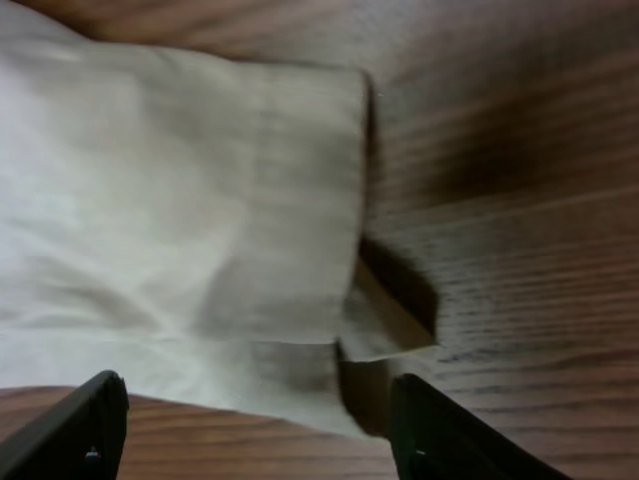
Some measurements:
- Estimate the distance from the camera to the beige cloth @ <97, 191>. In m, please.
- It's roughly 0.161 m from the lens.
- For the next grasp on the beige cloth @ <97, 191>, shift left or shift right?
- Left, judging by the image.
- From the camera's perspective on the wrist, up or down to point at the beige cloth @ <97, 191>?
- Head up to aim at the beige cloth @ <97, 191>.
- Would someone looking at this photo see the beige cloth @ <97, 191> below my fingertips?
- No.
